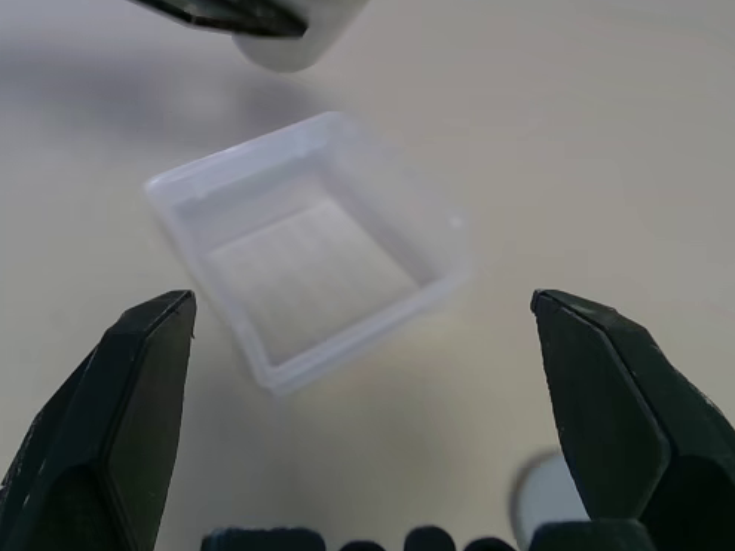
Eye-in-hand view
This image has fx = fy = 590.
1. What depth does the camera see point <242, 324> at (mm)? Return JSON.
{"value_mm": 246}
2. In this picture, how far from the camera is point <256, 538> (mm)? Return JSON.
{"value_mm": 61}
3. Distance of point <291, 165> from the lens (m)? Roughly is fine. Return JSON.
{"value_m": 0.31}
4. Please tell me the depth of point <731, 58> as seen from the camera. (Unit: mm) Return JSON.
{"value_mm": 374}
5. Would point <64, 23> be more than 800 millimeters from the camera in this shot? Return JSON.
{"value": false}
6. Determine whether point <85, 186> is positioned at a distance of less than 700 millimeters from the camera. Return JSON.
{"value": true}
